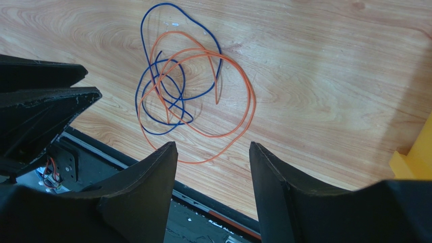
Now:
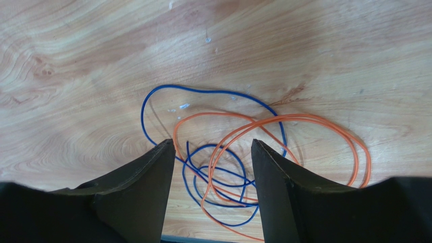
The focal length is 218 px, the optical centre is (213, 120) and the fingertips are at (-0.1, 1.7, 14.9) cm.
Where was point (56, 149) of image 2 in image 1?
[59, 11]
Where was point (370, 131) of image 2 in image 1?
[260, 91]
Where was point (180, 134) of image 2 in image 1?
[160, 43]
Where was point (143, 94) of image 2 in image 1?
[156, 3]
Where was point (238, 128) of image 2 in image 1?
[196, 55]
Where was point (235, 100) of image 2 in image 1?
[205, 35]
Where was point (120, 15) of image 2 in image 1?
out of view
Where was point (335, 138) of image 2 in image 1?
[243, 88]
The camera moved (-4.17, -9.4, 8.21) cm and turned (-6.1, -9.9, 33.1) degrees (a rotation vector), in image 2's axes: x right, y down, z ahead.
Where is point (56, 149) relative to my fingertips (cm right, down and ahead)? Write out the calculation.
Same point in image 1: (59, 11)
Lens distortion: small
With the camera's turn undone = (59, 11) rotated by (6.1, 9.9, -33.1) degrees = (68, 82)
Disparity in y = 82 - 149 = -67 px
Pixels from centre = 82 - 120 = -38 px
Depth = (focal length × move down - pixels from centre × move ahead) / disparity = (218 × (-9.4) - (-38) × 8.21) / (-67) = (-2049.2 - (-311.98)) / (-67) = -1737.22 / (-67) = 25.9 cm
Right of the camera ≈ -18.8 cm
Down from the camera ≈ 3.5 cm
Offset = (right, down, depth) - fingertips = (-18.8, 3.5, 25.9) - (-0.1, 1.7, 14.9) = (-18.7, 1.8, 11.0) cm
Between the fingers? no
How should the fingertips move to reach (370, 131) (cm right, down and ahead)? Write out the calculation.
Same point in image 1: (260, 91)
Lens distortion: small
With the camera's turn undone = (260, 91) rotated by (6.1, 9.9, -33.1) degrees = (268, 32)
Disparity in x = 268 - 370 = -102 px
Pixels from centre = 268 - 213 = 55 px
Depth = (focal length × move right - pixels from centre × move ahead) / disparity = (218 × (-4.17) - 55 × 8.21) / (-102) = (-909.06 - 451.55) / (-102) = -1360.61 / (-102) = 13.3 cm
Right of the camera = (x - centre x) × depth / focal length = (370 - 213) × 13.3 / 218 = 9.6 cm
Down from the camera = (y - centre y) × depth / focal length = (131 - 120) × 13.3 / 218 = 0.7 cm
Offset = (right, down, depth) - fingertips = (9.6, 0.7, 13.3) - (-0.1, 1.7, 14.9) = (9.7, -1.0, -1.6) cm
Between the fingers? no
